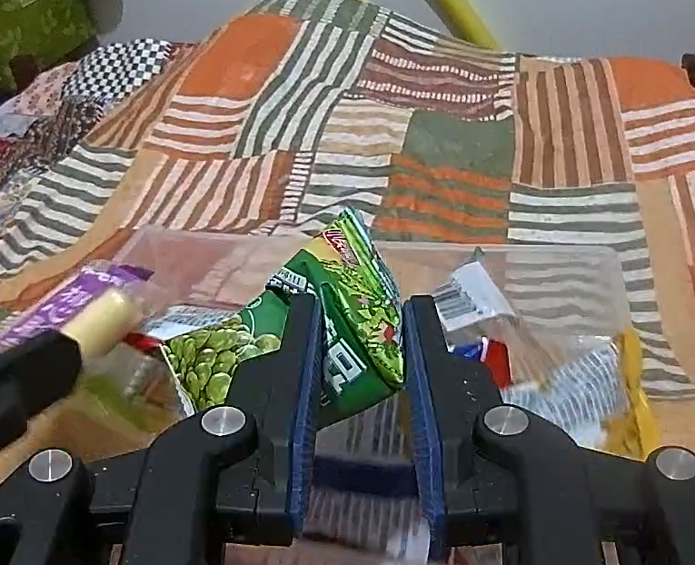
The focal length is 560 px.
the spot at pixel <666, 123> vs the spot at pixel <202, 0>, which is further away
The spot at pixel <202, 0>.
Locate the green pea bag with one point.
<363, 304>
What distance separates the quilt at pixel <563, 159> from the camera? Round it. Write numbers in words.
Fifty-two centimetres.
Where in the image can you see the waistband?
No waistband visible.
